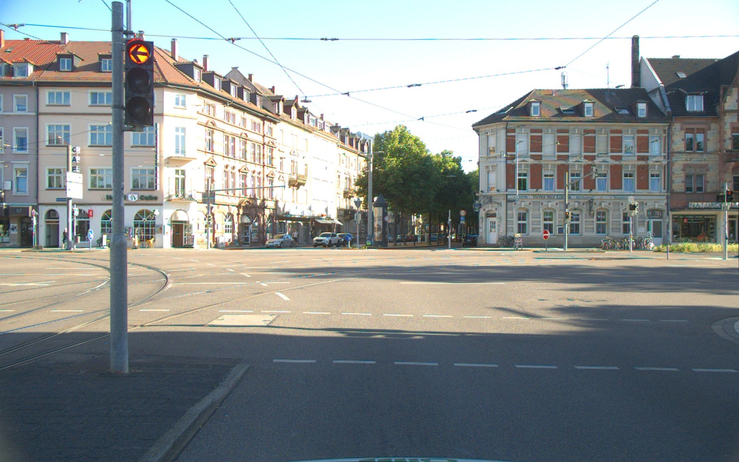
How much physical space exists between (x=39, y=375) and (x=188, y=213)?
178 ft

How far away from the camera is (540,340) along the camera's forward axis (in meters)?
8.65

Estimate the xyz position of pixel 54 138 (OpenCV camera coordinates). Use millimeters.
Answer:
(-29418, -7764, 57020)

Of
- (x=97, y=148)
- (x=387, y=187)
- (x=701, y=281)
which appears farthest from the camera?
(x=387, y=187)

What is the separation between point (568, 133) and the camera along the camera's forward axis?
57990 mm

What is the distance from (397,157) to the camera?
2675 inches

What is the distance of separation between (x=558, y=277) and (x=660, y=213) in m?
44.8

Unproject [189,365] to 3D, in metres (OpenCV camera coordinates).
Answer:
(-1.96, 1.39, 6.55)

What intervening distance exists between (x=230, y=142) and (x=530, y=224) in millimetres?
31894

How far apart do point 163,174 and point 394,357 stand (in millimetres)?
53991

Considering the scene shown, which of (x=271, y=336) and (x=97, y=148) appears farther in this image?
(x=97, y=148)

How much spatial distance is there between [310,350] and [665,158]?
58.1 meters

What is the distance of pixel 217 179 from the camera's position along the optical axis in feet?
206

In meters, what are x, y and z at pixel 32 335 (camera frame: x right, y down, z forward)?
(-4.55, 1.37, 8.25)

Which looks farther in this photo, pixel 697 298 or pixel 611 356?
pixel 697 298

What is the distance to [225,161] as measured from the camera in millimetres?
64805

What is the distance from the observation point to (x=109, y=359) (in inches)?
266

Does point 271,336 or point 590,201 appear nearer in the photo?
point 271,336

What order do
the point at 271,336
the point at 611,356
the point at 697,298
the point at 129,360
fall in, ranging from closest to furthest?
the point at 129,360 < the point at 611,356 < the point at 271,336 < the point at 697,298

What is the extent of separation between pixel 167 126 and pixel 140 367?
54.4m

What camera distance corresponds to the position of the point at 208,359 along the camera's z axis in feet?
22.6

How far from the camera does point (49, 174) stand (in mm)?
57194

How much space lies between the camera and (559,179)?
58.0 m
